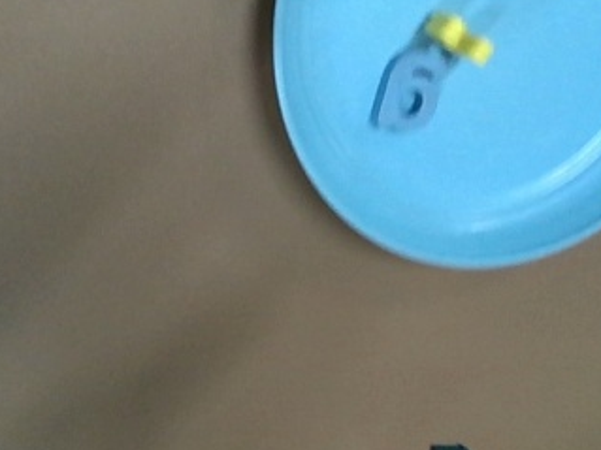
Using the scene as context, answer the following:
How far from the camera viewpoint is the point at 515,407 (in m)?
0.387

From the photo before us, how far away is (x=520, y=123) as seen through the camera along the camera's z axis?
12.39 inches

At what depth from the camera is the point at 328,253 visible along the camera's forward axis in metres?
0.320

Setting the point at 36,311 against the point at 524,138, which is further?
the point at 524,138

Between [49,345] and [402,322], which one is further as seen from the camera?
[402,322]

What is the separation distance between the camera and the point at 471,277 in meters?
0.346

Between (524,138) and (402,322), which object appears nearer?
(524,138)

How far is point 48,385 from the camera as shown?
30.9 cm

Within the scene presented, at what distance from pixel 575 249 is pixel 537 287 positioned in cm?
2.5

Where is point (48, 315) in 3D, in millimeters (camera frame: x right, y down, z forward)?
(-104, 37, 297)

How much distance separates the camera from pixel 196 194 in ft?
0.960

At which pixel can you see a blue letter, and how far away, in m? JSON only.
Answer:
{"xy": [409, 87], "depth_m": 0.290}

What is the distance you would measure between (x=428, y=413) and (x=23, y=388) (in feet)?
0.639

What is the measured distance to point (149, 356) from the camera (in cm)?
31.7

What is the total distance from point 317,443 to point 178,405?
2.94 inches

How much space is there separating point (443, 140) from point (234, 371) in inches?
5.43

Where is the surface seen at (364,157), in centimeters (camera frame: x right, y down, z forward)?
(2.6, -2.8, 29.8)

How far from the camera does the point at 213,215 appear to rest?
29.9 centimetres
